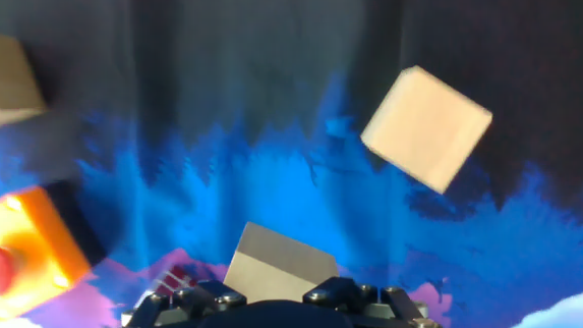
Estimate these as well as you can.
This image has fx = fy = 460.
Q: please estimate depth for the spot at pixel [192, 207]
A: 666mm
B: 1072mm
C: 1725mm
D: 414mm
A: D: 414mm
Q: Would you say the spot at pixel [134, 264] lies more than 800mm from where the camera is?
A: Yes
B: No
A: B: No
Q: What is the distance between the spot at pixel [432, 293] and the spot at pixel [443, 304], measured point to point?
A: 13mm.
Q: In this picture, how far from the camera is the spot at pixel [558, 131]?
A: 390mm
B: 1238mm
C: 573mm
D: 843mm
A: A: 390mm
